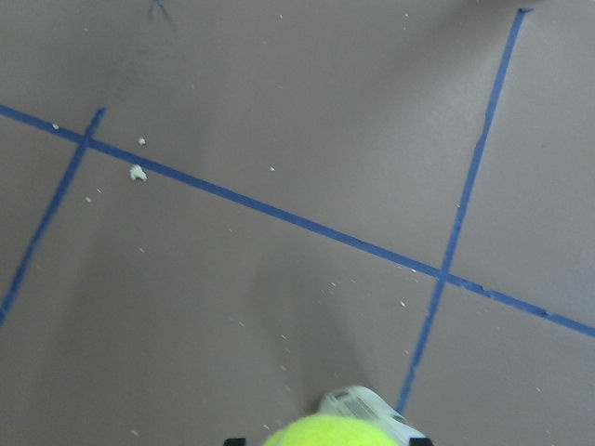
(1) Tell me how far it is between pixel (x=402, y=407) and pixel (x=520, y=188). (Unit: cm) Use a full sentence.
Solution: The real-world distance between pixel (x=402, y=407) and pixel (x=520, y=188) is approximately 27.5 cm.
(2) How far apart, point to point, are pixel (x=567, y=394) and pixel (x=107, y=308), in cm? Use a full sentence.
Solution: The vector from pixel (x=567, y=394) to pixel (x=107, y=308) has a length of 49.2 cm.
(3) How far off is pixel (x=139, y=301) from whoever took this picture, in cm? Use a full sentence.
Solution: The z-distance from the camera to pixel (x=139, y=301) is 42.3 cm.
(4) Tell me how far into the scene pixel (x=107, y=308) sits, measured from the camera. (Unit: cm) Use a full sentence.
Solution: Pixel (x=107, y=308) appears at a camera distance of 41.8 cm.
